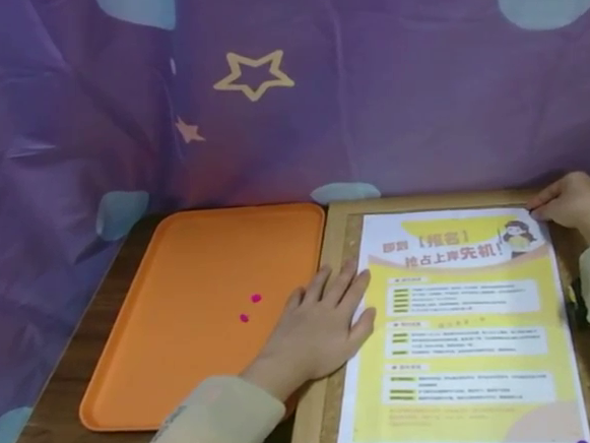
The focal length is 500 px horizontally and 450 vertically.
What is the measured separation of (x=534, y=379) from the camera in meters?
0.400

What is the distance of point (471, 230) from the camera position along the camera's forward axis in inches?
21.02

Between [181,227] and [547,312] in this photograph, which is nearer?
[547,312]

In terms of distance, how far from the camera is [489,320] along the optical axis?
0.454 meters

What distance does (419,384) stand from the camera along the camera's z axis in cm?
42.8

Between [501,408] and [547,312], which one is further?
[547,312]

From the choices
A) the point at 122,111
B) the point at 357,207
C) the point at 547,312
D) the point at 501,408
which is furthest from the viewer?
the point at 357,207

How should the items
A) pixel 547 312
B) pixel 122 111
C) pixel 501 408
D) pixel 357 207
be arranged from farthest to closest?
pixel 357 207 → pixel 122 111 → pixel 547 312 → pixel 501 408

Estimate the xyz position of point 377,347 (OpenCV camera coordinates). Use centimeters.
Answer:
(7.8, 13.5, 46.7)

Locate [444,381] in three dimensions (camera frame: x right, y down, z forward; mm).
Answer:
(132, 159, 423)

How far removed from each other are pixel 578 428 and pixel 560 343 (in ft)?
0.276

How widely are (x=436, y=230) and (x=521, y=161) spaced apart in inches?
4.94

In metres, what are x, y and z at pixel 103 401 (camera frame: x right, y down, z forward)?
(-0.183, 0.196, 0.524)

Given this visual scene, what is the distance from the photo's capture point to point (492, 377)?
413 millimetres

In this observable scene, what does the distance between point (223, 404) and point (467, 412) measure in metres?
0.201

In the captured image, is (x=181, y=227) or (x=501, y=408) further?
(x=181, y=227)

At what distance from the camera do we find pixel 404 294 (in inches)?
19.72

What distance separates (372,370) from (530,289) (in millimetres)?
182

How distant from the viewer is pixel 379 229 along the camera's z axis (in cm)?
57.5

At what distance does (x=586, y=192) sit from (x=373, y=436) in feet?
1.028

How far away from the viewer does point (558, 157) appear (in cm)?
48.1

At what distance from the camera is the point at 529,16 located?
344 millimetres

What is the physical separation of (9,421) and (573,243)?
58.5 centimetres
